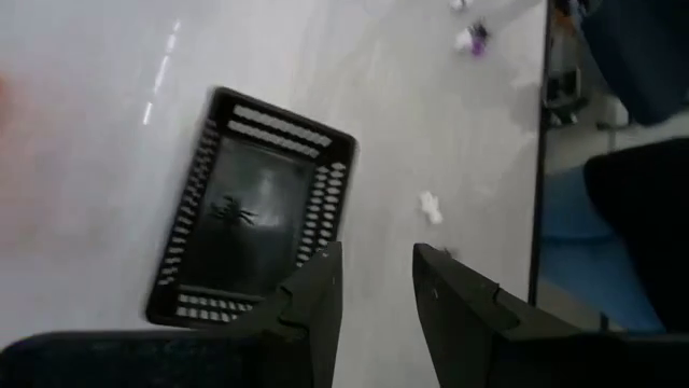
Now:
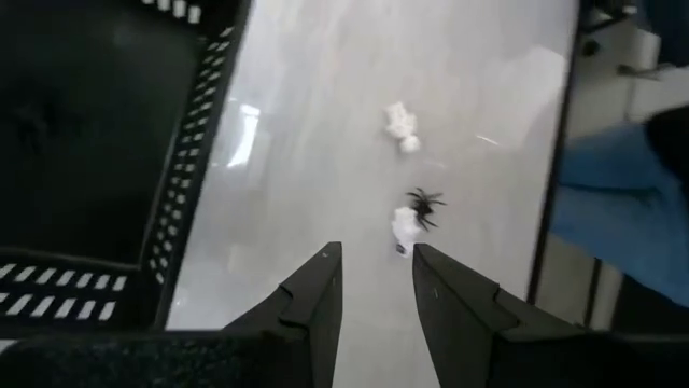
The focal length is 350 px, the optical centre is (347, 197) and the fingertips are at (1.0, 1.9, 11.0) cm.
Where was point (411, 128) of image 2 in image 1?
[436, 206]
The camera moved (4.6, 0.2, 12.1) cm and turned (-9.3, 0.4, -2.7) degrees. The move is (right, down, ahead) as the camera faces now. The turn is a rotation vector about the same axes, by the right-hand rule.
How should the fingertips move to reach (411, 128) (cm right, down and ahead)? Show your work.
Same point in image 1: (436, 206)
Lens distortion: small
With the camera's turn undone = (436, 206) rotated by (9.3, -0.4, 2.7) degrees = (435, 153)
Shift in y = 153 - 128 = 25 px
Pixels from centre = 153 - 197 = -44 px
Depth = (focal length · move down - pixels from centre · move ahead) / shift = (350 · 0.2 - (-44) · 12.1) / 25 = (70 - (-532.4)) / 25 = 602.4 / 25 = 24.1 cm
Right of the camera = (x - centre x) · depth / focal length = (411 - 347) · 24.1 / 350 = 4.4 cm
Down from the camera = (y - centre y) · depth / focal length = (128 - 197) · 24.1 / 350 = -4.8 cm
From the fingertips = (right, down, depth) - fingertips = (4.4, -4.8, 24.1) - (1.0, 1.9, 11.0) = (3.4, -6.7, 13.1) cm
Between the fingers? no
